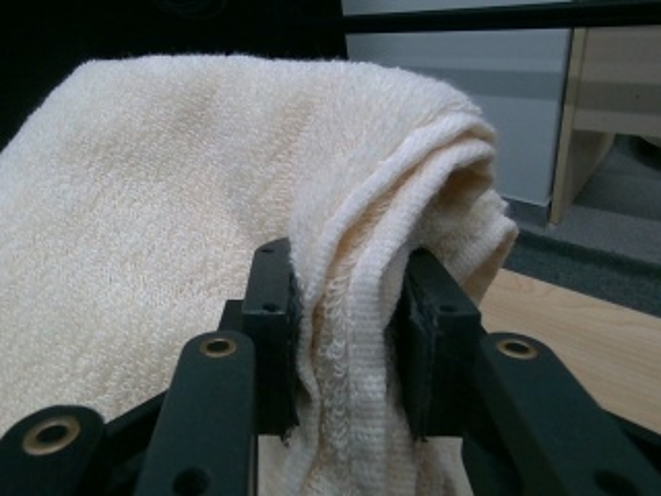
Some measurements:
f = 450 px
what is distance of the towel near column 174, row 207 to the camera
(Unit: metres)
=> 0.098
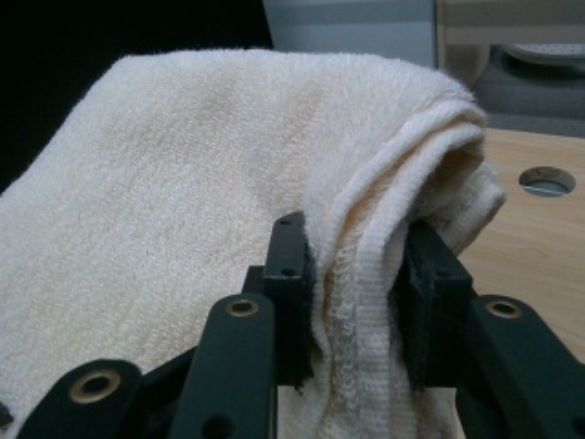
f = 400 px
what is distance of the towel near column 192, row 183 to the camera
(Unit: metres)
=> 0.107
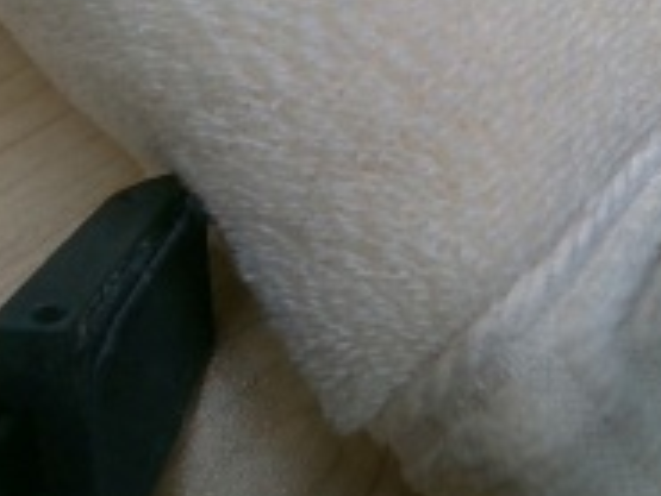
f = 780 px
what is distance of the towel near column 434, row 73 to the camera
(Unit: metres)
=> 0.085
